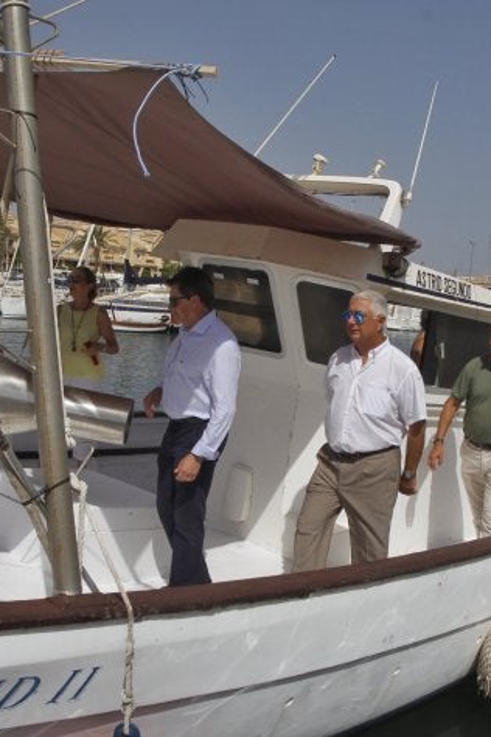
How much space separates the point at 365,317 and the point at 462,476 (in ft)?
6.02

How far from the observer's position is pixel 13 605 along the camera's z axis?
309 cm

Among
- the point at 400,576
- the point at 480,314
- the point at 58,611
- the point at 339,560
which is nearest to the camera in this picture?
the point at 58,611

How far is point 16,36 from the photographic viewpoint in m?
3.31

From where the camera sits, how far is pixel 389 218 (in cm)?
605

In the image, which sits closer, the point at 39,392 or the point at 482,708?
the point at 39,392

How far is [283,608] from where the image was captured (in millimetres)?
3737

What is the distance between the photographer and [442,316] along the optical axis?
5883mm

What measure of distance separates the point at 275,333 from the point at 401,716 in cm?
238

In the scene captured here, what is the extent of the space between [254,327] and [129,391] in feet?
64.2

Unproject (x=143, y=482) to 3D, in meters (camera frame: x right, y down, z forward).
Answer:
(-0.70, 0.79, 6.12)

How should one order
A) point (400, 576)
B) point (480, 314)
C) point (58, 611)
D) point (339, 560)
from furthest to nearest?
1. point (480, 314)
2. point (339, 560)
3. point (400, 576)
4. point (58, 611)

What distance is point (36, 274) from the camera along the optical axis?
133 inches

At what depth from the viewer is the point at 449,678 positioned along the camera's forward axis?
16.8ft

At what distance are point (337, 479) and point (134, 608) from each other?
5.33 feet

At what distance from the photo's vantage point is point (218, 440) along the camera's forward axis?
4.25 m

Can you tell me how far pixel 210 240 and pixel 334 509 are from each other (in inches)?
69.8

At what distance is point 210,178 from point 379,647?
2.43m

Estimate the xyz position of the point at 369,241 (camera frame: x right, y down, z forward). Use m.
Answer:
(0.67, -0.69, 4.78)

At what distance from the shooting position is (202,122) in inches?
147

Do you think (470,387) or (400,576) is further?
(470,387)

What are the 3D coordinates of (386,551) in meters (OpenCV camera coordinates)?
(0.74, 0.96, 4.59)

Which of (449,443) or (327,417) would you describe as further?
(449,443)
